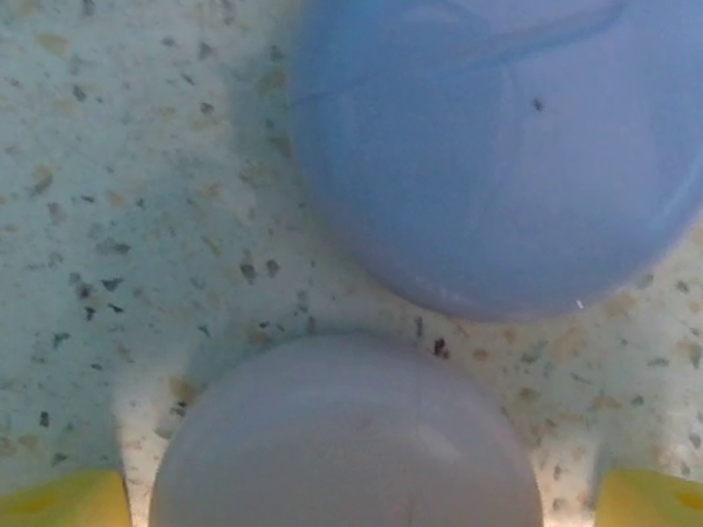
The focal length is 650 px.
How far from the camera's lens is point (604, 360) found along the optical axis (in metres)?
0.092

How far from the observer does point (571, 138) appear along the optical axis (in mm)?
66

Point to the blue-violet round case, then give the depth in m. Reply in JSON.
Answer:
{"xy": [514, 82], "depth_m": 0.064}

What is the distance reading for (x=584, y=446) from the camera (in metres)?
0.095

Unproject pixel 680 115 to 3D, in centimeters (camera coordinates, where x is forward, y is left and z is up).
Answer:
(6.6, -3.4, 1.5)

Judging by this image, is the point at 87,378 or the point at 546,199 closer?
the point at 546,199

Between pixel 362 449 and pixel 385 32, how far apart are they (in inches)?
1.78

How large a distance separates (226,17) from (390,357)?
47mm

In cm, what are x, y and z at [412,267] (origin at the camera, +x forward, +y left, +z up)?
(7.0, -0.7, 0.0)

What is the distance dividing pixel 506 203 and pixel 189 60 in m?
0.044

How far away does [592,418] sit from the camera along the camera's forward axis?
9.4cm

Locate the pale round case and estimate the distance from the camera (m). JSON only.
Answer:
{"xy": [345, 506], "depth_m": 0.075}

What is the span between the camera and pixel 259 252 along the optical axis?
0.087 m

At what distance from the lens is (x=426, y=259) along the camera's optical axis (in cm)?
7.0

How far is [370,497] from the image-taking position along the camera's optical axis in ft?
0.245

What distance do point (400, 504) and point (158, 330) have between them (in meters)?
0.040

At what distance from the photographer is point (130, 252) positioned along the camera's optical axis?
0.284ft

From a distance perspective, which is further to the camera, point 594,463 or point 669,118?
point 594,463
